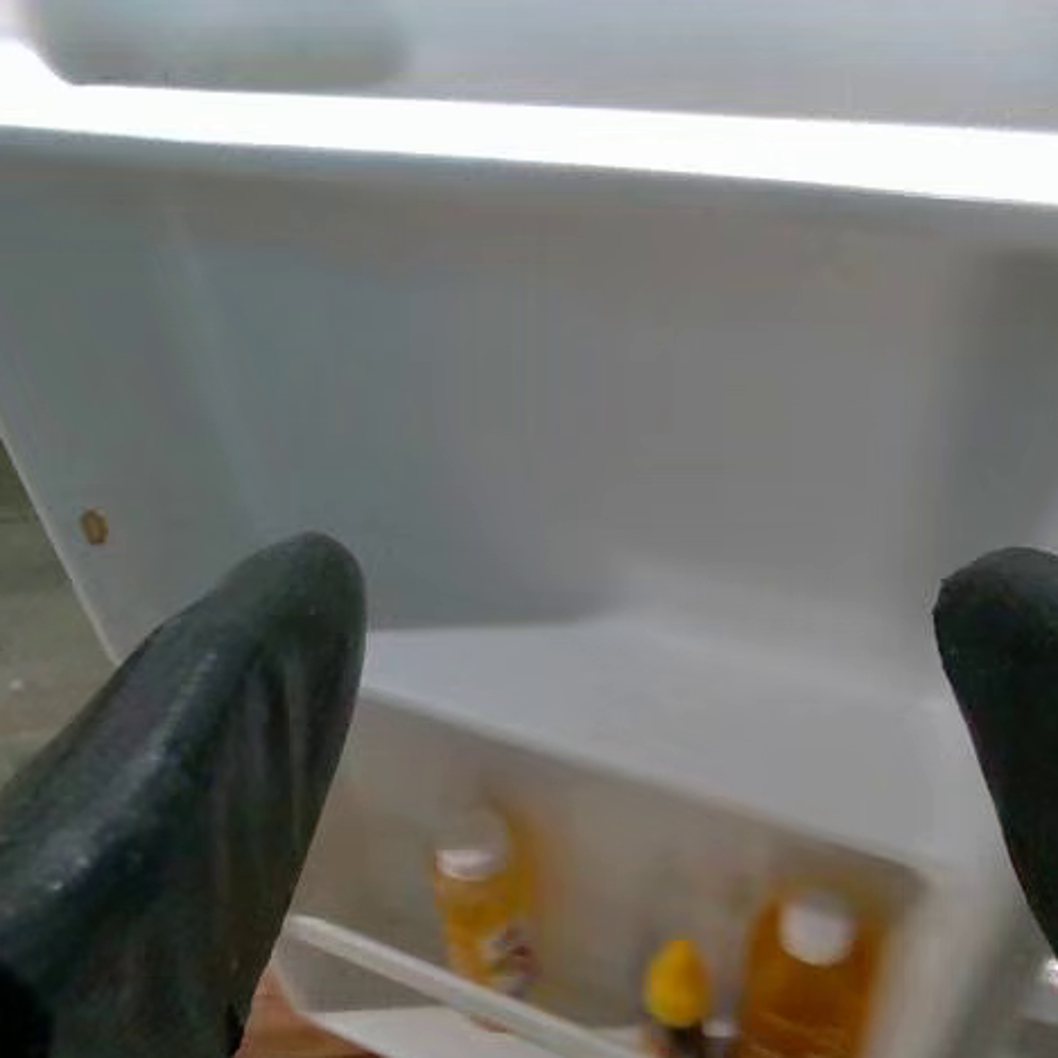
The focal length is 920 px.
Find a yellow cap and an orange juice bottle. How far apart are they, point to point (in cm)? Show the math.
Yellow cap: pixel (677, 982), depth ≈ 45.8 cm
Orange juice bottle: pixel (812, 950), depth ≈ 40.7 cm
Difference in the image plane ≈ 6.7 cm
Depth difference = 45.8 - 40.7 = 5.1 cm
Total distance = √(difference in the image plane² + depth difference²) = √(6.7² + 5.1²) = 8.4 cm
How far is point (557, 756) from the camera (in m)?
0.344
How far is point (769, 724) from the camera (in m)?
0.327
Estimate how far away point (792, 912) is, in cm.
40.8
